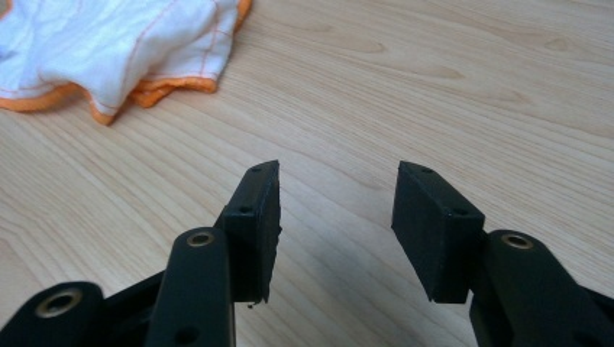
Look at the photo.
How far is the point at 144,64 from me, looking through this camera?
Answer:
17.3 centimetres
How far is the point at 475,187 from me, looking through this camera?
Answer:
14.3 centimetres
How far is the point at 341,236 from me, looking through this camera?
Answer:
13.4 centimetres
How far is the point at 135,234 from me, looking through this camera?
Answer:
14.1 centimetres
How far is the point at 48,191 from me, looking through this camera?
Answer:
15.7 centimetres
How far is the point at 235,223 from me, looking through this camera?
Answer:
7.0 centimetres
